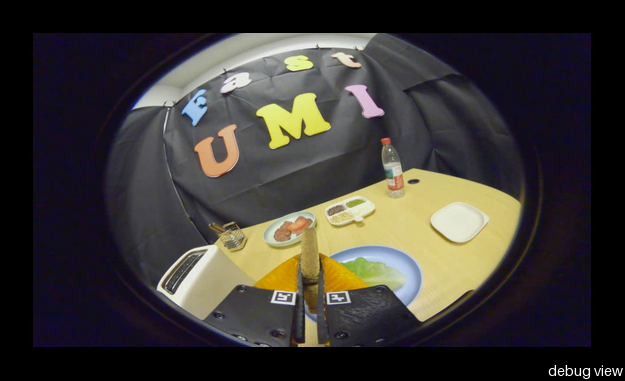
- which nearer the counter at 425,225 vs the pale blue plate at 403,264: The pale blue plate.
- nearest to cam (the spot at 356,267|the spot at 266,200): The spot at 356,267.
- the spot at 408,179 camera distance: 566 mm.
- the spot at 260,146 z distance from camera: 691 mm.
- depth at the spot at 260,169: 715 mm.
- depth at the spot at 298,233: 424 mm.
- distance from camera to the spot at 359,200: 520 mm.
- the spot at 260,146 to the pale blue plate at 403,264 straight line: 815 mm.
